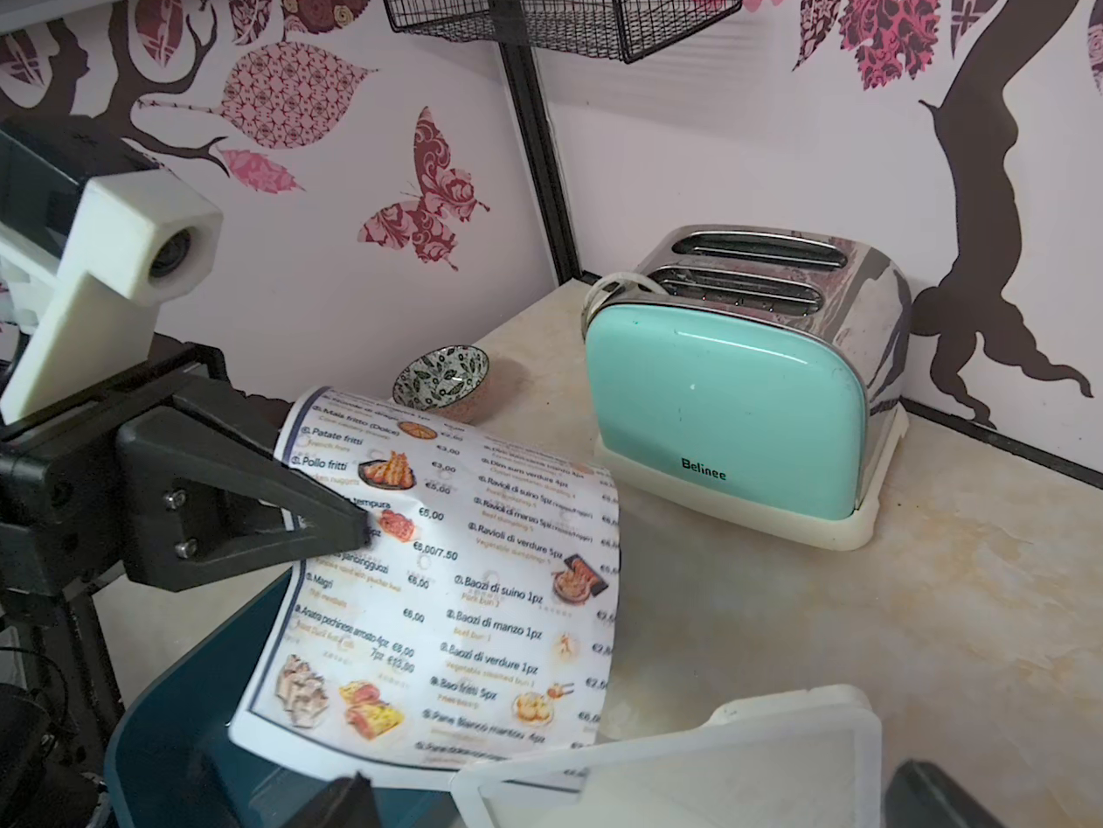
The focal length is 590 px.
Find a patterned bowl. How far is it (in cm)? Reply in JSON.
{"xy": [437, 386], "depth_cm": 74.4}
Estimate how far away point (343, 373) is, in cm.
80.4
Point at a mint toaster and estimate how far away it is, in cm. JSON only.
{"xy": [745, 372], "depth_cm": 43.7}
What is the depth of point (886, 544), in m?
0.51
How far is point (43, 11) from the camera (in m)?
0.49
